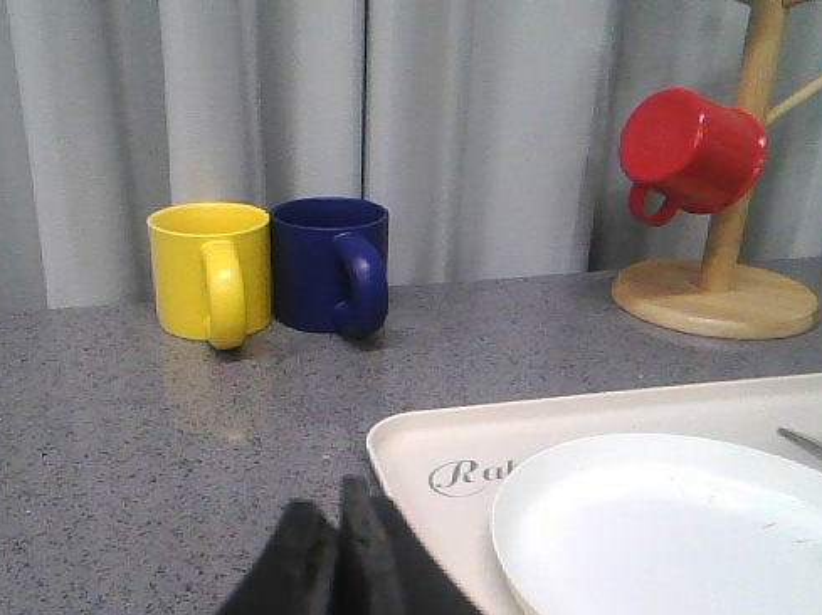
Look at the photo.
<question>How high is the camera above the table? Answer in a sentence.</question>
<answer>The camera is at 245mm.</answer>
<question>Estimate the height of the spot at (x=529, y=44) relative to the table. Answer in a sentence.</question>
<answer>Its height is 190mm.</answer>
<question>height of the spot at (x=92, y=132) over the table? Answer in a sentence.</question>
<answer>Its height is 134mm.</answer>
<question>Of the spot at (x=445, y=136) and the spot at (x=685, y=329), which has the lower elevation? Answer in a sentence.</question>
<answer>It's the spot at (x=685, y=329).</answer>
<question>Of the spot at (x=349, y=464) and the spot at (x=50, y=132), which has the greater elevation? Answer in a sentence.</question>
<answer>It's the spot at (x=50, y=132).</answer>
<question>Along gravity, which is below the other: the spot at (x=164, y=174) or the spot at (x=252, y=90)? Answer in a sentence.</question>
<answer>The spot at (x=164, y=174) is lower.</answer>
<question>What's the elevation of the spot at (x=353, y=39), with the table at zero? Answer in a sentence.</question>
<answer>It's 196mm up.</answer>
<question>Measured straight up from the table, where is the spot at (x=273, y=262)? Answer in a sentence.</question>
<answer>It's 48mm up.</answer>
